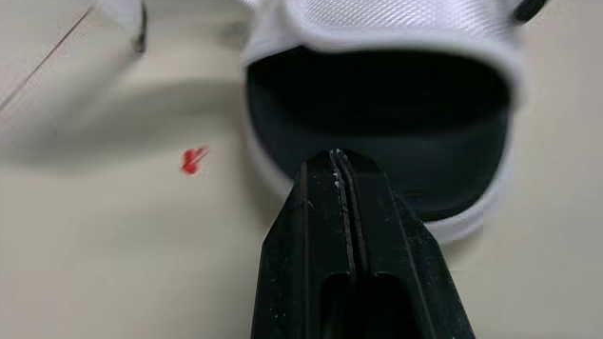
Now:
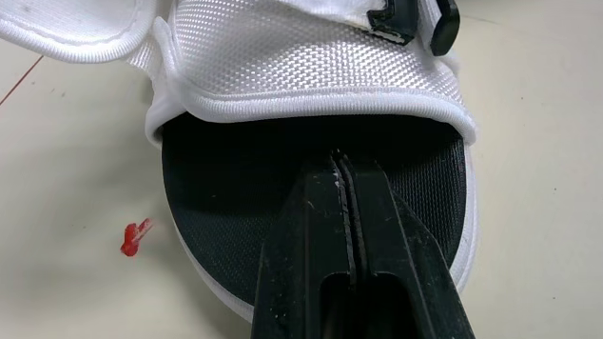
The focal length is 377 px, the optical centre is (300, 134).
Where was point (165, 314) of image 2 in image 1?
[226, 217]
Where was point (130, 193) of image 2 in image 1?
[185, 127]
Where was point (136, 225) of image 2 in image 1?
[194, 150]
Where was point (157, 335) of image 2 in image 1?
[219, 232]
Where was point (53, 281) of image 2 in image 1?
[120, 193]
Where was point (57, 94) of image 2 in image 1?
[105, 46]
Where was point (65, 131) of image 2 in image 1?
[117, 77]
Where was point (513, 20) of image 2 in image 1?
out of view
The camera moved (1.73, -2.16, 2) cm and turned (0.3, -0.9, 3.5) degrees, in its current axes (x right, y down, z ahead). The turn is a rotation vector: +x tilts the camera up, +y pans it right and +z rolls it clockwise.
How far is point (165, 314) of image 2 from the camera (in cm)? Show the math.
Match in image 1: (226, 217)
Lens distortion: small
With the camera's turn undone = (226, 217) rotated by (-0.3, 0.9, -3.5) degrees = (237, 223)
Disparity in y = 223 - 314 = -91 px
Pixels from centre = 223 - 134 = 89 px
Depth = (focal length × move down - pixels from centre × move ahead) / disparity = (377 × (-2.16) - 89 × 2) / (-91) = (-814.32 - 178) / (-91) = -992.32 / (-91) = 10.9 cm
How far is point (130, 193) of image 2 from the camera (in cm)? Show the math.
Match in image 1: (185, 127)
Lens distortion: small
With the camera's turn undone = (185, 127) rotated by (-0.3, 0.9, -3.5) degrees = (191, 136)
Disparity in x = 191 - 130 = 61 px
Pixels from centre = 191 - 300 = -109 px
Depth = (focal length × move right - pixels from centre × move ahead) / disparity = (377 × 1.73 - (-109) × 2) / 61 = (652.21 - (-218)) / 61 = 870.21 / 61 = 14.3 cm
